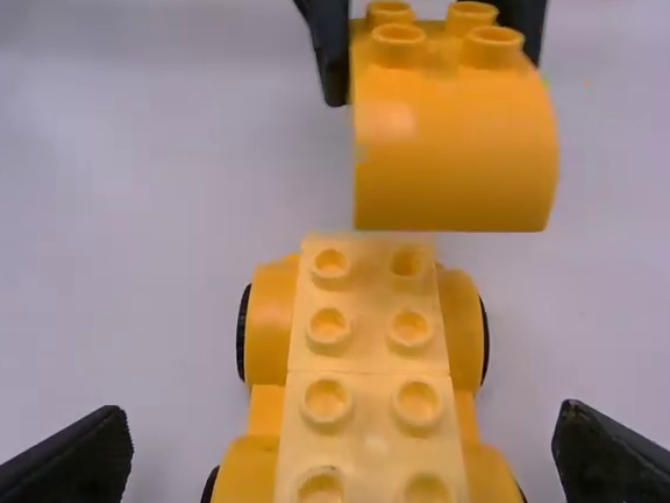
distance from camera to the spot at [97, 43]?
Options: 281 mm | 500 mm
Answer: 281 mm
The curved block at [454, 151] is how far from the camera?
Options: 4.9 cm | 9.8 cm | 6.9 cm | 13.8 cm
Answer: 6.9 cm
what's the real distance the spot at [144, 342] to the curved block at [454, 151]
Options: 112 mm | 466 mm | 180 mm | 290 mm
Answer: 112 mm
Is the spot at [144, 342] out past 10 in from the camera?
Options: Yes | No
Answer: No
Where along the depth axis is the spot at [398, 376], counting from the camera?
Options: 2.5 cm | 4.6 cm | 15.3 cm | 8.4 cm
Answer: 8.4 cm
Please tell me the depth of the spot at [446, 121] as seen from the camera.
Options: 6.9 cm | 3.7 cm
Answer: 6.9 cm
